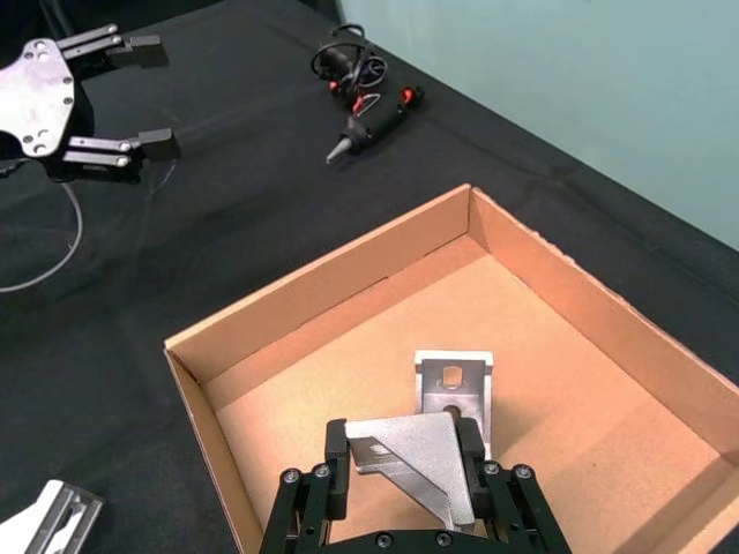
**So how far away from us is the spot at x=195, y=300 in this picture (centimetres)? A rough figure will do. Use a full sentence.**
The spot at x=195, y=300 sits 30 cm from the camera.

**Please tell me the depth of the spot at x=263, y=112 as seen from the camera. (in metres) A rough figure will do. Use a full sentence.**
The spot at x=263, y=112 sits 0.44 m from the camera.

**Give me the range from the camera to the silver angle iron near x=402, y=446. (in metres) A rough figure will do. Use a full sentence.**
The distance from the camera to the silver angle iron near x=402, y=446 is 0.15 m.

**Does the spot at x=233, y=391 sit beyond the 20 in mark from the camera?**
No

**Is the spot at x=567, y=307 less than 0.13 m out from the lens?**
No

